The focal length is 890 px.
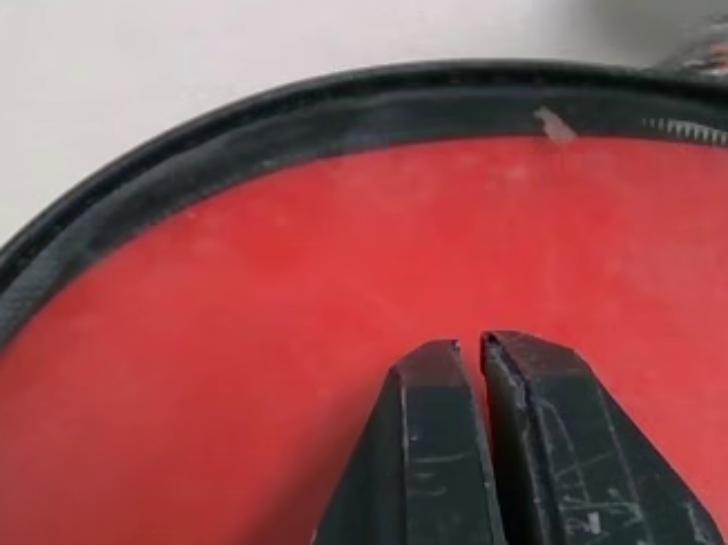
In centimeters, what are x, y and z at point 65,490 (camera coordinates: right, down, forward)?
(-3.4, 2.5, 10.2)

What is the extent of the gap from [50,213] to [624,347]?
3.22 inches

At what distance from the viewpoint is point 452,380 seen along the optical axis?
8.3cm

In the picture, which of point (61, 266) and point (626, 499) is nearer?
point (626, 499)

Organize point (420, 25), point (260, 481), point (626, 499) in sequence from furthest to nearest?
point (420, 25)
point (260, 481)
point (626, 499)

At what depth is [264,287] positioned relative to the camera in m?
0.12

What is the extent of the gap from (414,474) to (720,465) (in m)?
0.06

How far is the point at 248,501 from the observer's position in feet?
0.34

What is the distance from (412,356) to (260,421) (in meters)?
0.02

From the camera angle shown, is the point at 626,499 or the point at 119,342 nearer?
the point at 626,499

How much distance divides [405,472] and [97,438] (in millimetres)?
50

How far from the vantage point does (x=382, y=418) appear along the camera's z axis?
79mm

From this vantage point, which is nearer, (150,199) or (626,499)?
(626,499)

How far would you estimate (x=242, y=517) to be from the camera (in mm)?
101

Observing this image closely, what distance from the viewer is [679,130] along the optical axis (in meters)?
0.14

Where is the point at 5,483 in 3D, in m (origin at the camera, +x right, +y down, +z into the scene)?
(-0.041, 0.024, 0.101)

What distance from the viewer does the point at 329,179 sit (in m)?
0.13

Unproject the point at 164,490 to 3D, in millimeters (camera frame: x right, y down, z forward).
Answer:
(-23, 25, 102)

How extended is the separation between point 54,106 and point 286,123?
0.05 metres

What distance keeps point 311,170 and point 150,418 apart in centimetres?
4.6

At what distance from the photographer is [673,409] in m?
0.11

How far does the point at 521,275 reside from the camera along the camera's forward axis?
0.405 feet

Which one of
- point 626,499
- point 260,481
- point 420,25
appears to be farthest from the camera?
point 420,25
